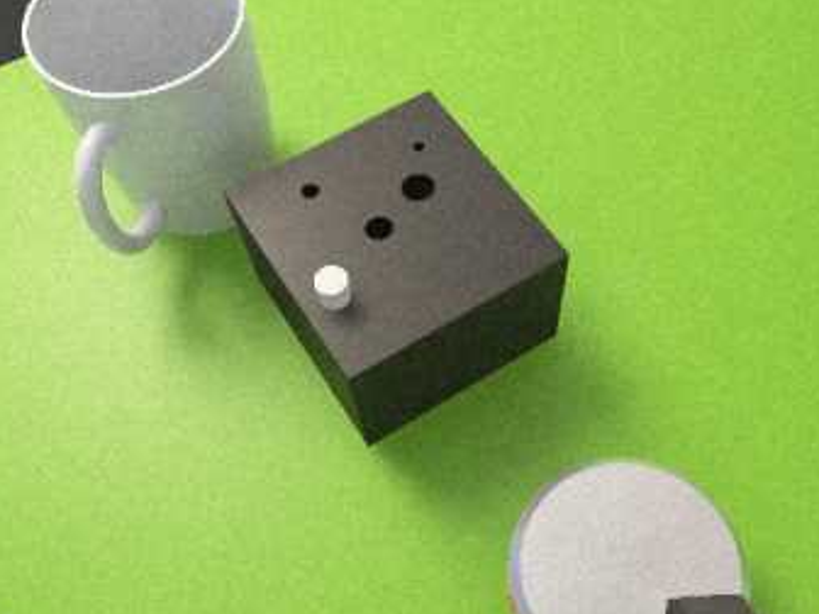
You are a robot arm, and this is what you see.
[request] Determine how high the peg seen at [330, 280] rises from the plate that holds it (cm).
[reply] 1
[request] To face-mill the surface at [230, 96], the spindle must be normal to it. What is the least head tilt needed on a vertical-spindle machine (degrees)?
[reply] 88
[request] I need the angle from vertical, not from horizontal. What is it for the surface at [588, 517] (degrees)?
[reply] 90
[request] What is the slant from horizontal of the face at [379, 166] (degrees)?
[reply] 0
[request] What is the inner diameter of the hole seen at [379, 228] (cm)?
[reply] 1
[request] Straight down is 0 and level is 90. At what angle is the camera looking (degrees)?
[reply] 31
